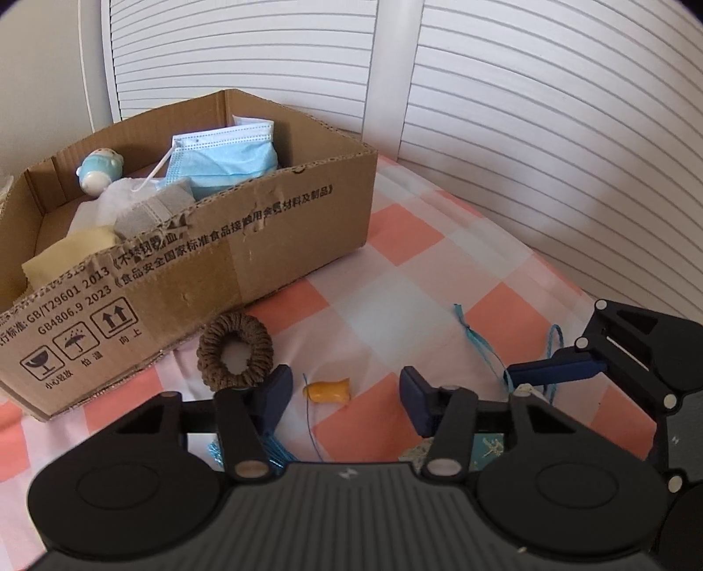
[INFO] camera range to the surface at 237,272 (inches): 6.4
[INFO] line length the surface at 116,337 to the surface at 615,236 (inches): 18.9
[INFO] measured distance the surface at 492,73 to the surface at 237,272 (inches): 12.6
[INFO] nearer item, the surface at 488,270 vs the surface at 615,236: surface at 488,270
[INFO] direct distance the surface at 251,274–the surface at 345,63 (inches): 13.9
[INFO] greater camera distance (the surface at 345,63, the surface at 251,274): surface at 345,63
